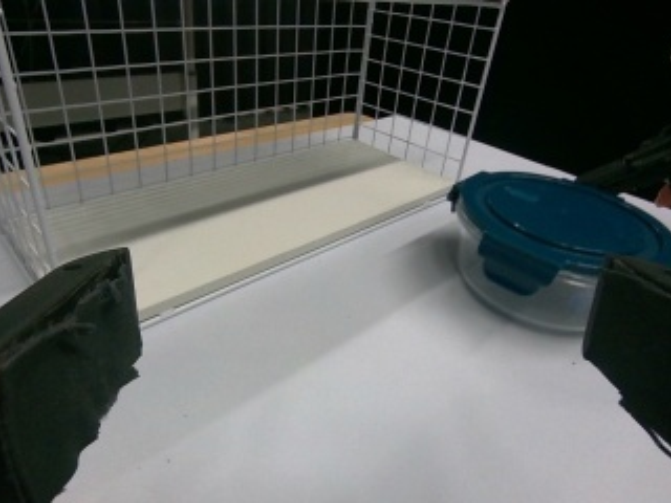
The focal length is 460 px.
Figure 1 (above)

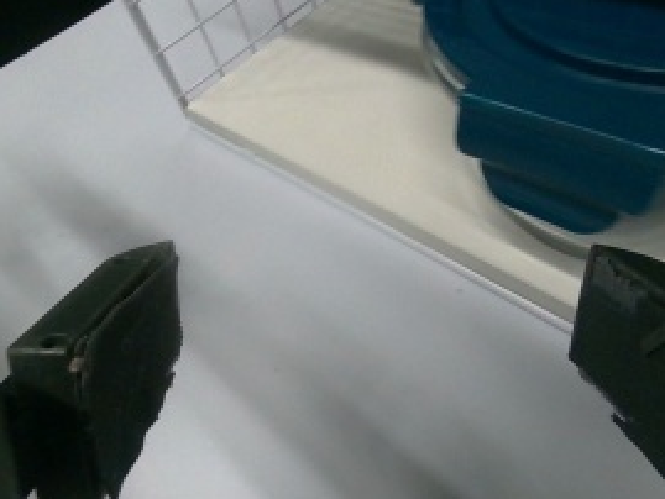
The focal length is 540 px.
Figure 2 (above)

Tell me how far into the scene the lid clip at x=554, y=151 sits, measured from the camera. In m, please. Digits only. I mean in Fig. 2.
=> 0.124
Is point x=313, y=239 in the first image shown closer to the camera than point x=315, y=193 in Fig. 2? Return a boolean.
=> false
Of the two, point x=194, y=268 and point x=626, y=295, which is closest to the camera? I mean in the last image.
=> point x=626, y=295
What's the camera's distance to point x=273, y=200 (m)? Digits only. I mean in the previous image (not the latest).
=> 0.411
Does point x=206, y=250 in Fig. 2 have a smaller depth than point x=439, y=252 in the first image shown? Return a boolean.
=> true
